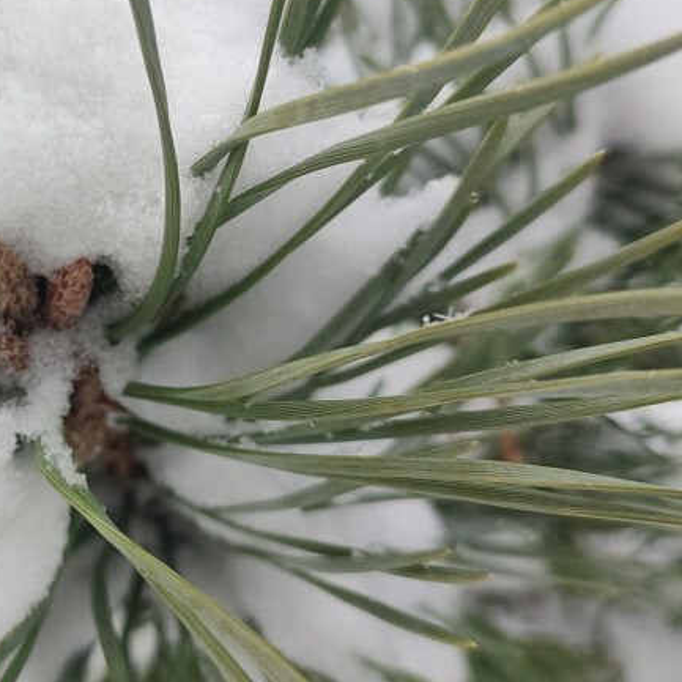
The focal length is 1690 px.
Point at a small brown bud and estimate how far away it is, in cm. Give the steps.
Position in the image: (96, 427)
Edge pixels: (77, 370), (115, 478)
Apparent size = √((115 - 77)² + (478 - 370)²) = 114 px
Physical size ≈ 1.1 cm
Distance from the camera = focal length · physical size / apparent size = 1690 · 1.1 / 114 = 16.3 cm
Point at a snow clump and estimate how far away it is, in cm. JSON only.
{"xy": [22, 214], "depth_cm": 13.9}
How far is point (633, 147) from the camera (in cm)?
19.6
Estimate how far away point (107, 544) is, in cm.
16.6
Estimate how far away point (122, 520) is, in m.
0.168
